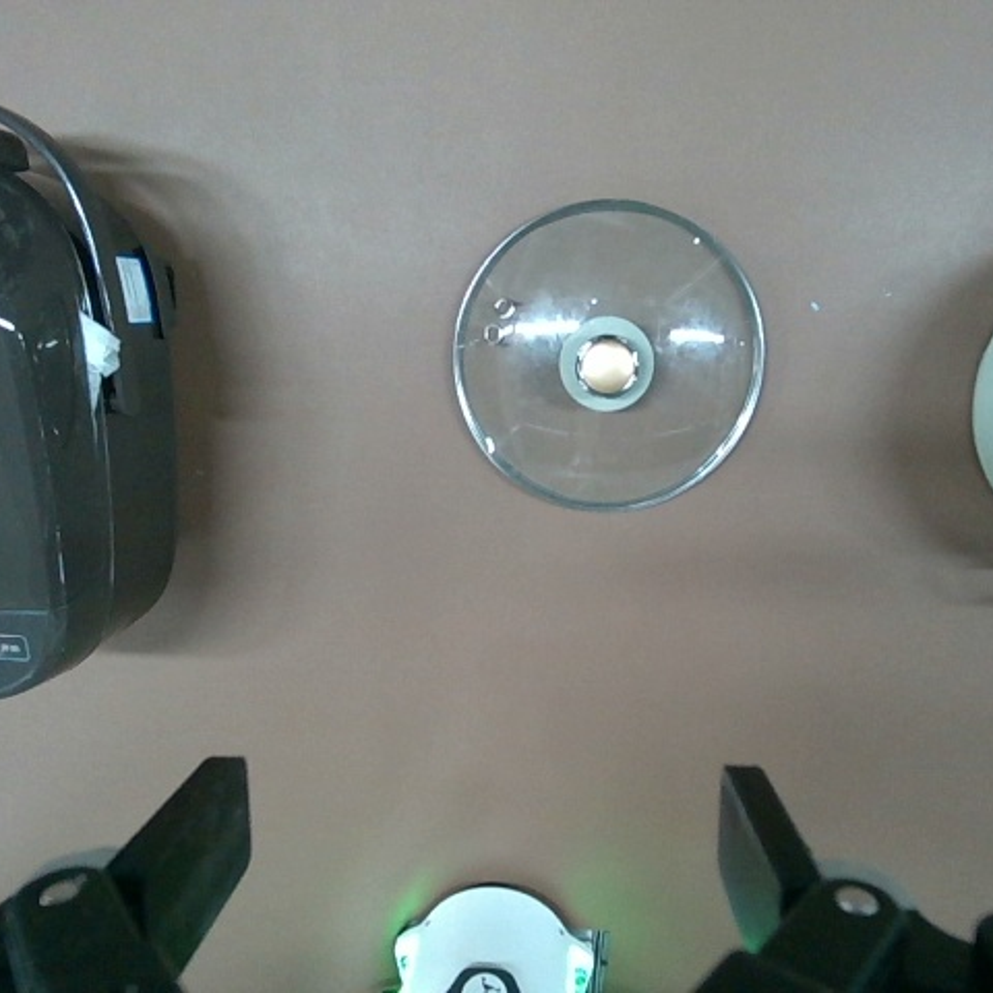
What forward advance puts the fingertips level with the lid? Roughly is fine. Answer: About 42 cm.
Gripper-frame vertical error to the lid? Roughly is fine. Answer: Up by 13 cm.
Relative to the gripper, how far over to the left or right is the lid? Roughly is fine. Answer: Right by 6 cm.
